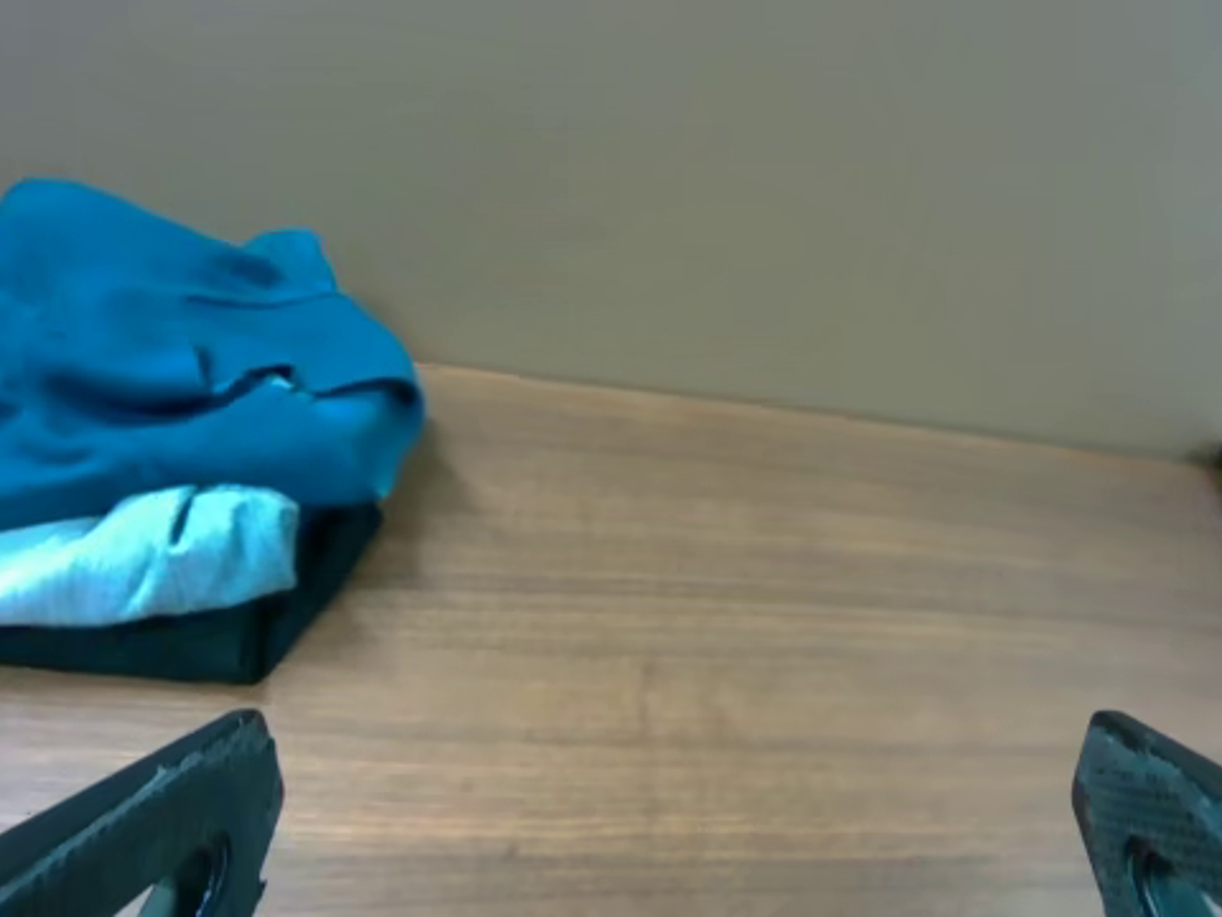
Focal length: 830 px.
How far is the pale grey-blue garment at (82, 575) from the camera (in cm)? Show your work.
Real span ≈ 4.0 cm
Opposite edges: (75, 521), (90, 624)
Span in pixels = sqrt((90 - 75)^2 + (624 - 521)^2) = 104 px
Depth = focal length * real span / span in pixels = 830 * 4.0 / 104 = 31.9 cm
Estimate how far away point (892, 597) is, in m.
0.490
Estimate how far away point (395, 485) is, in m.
0.478
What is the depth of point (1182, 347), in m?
0.678
